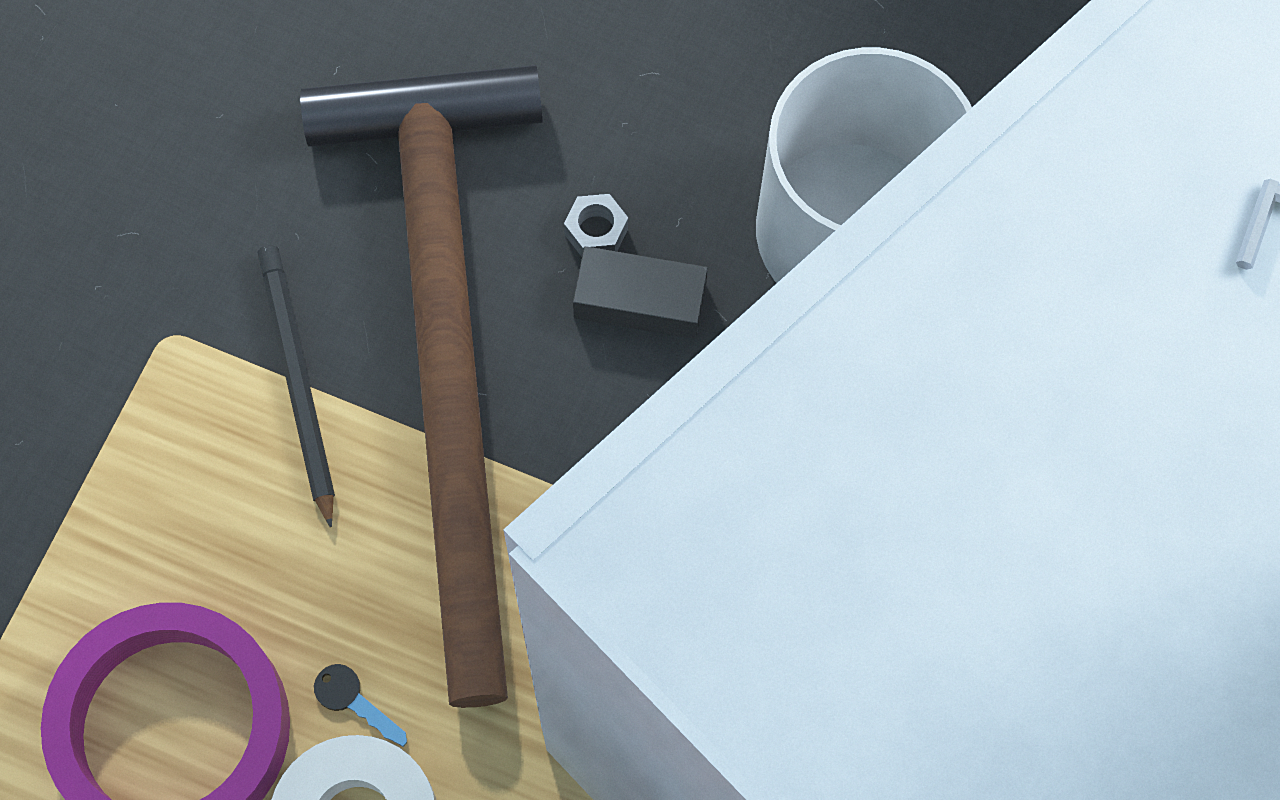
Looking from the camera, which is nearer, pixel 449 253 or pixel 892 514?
pixel 892 514

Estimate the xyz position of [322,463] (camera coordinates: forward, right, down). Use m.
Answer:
(0.913, -0.140, 0.028)

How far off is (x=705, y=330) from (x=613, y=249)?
0.057 m

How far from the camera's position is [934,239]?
61.2 cm

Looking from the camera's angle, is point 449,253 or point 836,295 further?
point 449,253

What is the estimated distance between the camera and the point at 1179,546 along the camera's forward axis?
0.581 meters

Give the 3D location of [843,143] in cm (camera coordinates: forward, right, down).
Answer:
(97.4, 9.6, -12.1)

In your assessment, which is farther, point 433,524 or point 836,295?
point 433,524

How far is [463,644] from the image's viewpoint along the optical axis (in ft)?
2.854

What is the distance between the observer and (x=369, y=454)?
0.924 metres

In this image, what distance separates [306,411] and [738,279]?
20.7cm

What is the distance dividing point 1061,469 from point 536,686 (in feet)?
0.786

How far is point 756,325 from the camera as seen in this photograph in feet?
1.974

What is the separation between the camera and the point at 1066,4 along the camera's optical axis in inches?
39.61

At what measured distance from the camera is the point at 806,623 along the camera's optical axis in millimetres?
573

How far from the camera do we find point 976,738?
1.846 ft

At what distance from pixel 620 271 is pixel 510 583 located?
150 millimetres
